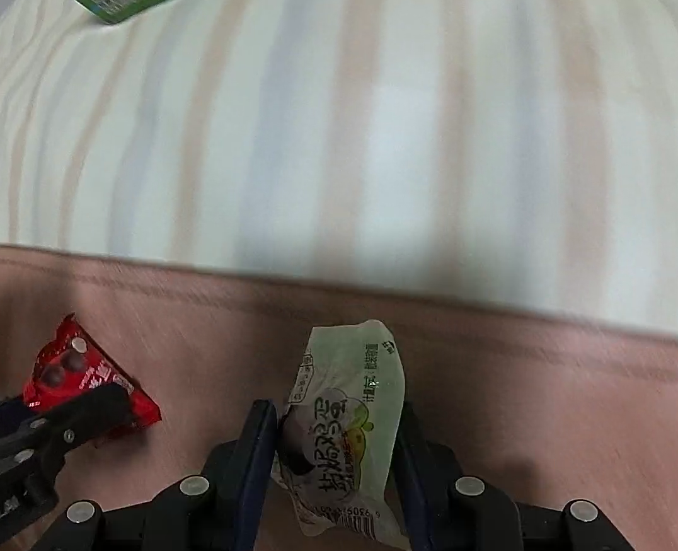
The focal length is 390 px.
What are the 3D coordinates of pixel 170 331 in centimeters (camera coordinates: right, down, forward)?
(-7.2, 2.3, 15.2)

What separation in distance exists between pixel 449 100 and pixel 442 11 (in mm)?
50

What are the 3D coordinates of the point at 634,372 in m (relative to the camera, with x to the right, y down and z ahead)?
(0.107, 0.032, 0.106)

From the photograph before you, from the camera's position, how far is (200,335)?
148 mm

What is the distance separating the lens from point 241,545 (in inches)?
2.45

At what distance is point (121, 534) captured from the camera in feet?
0.184

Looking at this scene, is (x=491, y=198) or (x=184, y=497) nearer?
(x=184, y=497)

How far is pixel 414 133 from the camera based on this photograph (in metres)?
0.133

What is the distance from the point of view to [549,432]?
11.2 cm

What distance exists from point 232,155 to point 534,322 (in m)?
0.130

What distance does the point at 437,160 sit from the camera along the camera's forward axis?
13.0 cm

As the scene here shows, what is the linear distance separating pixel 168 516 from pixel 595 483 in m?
0.141

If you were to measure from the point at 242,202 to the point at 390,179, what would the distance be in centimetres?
5.7

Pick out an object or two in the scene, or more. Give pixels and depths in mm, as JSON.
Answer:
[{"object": "striped cloth", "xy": [397, 135], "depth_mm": 134}, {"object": "pale green snack packet", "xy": [346, 426], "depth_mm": 97}]

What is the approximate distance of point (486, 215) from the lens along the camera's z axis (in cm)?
12.4

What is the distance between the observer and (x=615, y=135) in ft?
0.377

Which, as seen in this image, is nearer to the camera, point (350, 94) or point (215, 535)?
point (215, 535)
